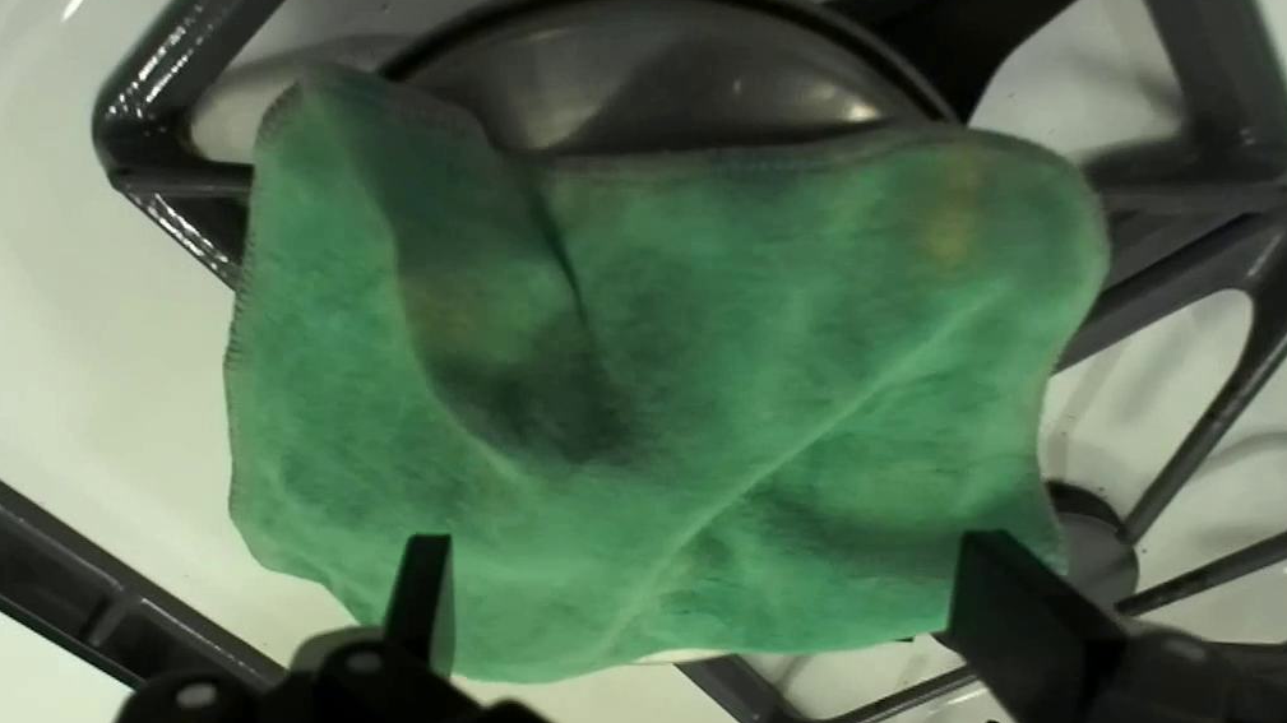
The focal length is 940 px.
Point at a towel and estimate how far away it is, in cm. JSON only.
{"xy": [680, 379], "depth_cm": 16.1}
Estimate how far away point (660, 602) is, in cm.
19.7
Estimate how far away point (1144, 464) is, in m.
0.354
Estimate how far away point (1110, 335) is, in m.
0.289
